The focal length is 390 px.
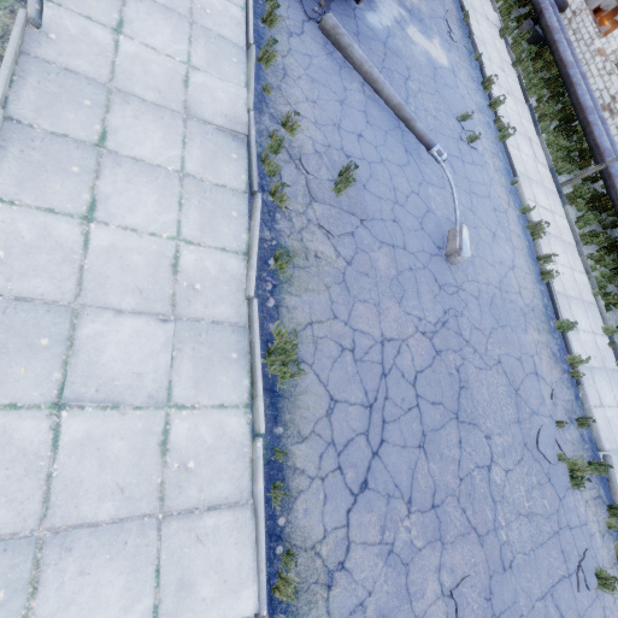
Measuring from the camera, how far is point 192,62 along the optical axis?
5.62 meters

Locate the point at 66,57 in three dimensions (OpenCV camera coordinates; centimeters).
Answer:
(-302, -314, 443)

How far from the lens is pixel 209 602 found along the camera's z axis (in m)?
3.78

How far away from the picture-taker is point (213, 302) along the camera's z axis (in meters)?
4.72

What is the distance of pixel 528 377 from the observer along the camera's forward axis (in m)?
8.72

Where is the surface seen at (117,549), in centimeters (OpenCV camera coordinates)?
(-174, 216, 348)

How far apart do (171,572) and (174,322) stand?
2.43 metres

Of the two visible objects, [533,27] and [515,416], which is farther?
[533,27]

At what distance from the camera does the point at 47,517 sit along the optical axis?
324cm

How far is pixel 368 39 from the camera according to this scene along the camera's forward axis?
9135 millimetres

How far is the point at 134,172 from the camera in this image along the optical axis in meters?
4.56

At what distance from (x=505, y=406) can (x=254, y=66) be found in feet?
25.7

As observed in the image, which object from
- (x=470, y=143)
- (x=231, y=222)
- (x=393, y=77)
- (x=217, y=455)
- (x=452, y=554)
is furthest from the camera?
(x=470, y=143)

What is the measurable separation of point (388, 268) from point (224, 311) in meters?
3.40

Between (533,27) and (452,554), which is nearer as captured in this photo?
(452,554)

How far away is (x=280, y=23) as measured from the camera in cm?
723

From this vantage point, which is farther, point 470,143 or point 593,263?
point 593,263

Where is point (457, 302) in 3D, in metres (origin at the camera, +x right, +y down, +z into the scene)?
(2.93, -0.15, 7.96)

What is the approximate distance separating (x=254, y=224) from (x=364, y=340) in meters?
2.45

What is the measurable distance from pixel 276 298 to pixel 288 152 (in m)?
2.67

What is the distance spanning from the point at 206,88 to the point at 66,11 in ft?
6.39

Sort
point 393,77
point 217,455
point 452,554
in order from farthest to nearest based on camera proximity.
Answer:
point 393,77, point 452,554, point 217,455

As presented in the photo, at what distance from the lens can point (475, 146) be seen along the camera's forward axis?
10779mm
